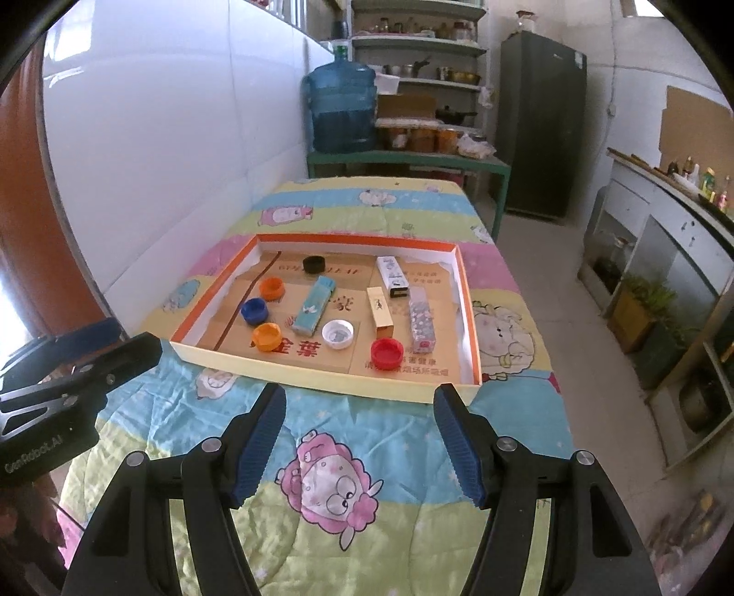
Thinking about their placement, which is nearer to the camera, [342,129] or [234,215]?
[234,215]

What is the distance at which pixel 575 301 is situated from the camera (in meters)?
1.11

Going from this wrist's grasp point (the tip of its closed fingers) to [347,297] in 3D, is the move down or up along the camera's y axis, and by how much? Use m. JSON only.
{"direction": "up", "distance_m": 0.055}

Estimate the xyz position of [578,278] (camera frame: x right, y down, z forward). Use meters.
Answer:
(1.218, -0.198, 1.251)

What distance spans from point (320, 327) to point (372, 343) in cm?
6.3

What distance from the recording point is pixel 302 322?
11.33 inches

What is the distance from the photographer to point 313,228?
1.569 feet

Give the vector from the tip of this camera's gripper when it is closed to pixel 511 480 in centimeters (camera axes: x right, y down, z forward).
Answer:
(3.8, 0.7, -7.2)

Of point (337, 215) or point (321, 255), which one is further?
point (337, 215)

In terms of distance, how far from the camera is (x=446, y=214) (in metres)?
0.52

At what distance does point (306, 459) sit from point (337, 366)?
94 millimetres

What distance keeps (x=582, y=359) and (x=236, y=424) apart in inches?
47.45

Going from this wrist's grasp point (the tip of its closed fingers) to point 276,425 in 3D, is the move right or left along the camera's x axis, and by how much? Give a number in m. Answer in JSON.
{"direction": "left", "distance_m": 0.035}

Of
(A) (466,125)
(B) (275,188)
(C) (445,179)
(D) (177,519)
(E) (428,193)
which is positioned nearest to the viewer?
(D) (177,519)

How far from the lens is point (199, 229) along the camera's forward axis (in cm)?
42.9

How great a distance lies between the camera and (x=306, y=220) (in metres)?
0.51

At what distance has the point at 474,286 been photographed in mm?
352

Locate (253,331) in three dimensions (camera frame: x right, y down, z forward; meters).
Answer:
(-0.120, 0.020, 0.295)

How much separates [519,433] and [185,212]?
53.9 cm

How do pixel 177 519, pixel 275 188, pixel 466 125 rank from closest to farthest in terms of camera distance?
1. pixel 177 519
2. pixel 275 188
3. pixel 466 125

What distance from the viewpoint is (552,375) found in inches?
9.55

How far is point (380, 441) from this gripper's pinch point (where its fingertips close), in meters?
0.10

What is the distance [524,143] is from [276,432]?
86.05 inches

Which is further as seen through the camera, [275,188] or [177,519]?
[275,188]

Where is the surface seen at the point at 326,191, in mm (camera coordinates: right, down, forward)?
(-86, -291, 634)

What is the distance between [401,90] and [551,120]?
3.769 feet

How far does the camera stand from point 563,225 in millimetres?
1777
